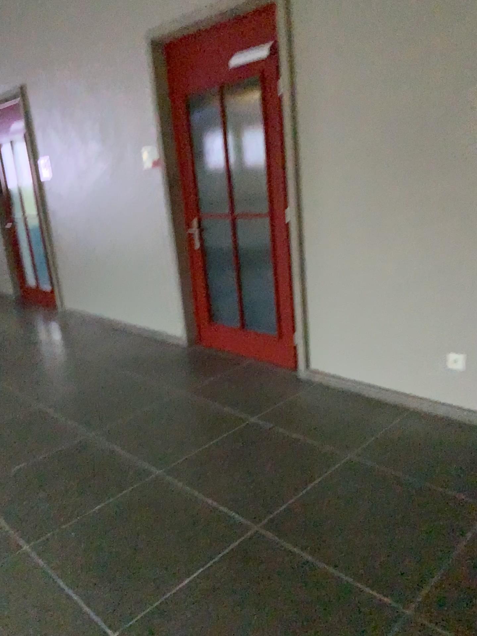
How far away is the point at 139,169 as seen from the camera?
4.48 m

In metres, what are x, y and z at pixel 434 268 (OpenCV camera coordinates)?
(1.04, -0.23, 2.79)

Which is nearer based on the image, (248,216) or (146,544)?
(146,544)

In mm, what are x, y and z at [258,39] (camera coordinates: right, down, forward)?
(132, -1709, 3328)

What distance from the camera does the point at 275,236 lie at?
3594 mm

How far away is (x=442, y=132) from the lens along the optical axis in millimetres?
2590

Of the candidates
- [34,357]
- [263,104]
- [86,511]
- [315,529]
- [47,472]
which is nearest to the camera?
[315,529]

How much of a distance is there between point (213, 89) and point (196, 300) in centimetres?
164

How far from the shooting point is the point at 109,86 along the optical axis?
14.7 ft

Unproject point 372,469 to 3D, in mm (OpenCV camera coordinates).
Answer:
(633, 742, 2471)

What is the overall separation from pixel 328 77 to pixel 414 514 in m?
2.31

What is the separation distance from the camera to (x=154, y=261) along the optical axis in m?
4.64

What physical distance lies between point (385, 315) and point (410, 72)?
1.30 m

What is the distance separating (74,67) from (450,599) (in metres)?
4.89

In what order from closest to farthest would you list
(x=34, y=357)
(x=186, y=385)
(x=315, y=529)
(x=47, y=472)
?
(x=315, y=529)
(x=47, y=472)
(x=186, y=385)
(x=34, y=357)

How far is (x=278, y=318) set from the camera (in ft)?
12.3

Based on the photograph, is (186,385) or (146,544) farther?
(186,385)

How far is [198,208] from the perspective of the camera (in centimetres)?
417

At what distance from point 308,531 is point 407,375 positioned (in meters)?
1.30

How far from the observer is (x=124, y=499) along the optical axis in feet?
7.98

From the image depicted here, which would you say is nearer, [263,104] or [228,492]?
[228,492]

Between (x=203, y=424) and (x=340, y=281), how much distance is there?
1.21 metres

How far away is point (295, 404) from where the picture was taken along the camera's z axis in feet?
10.6
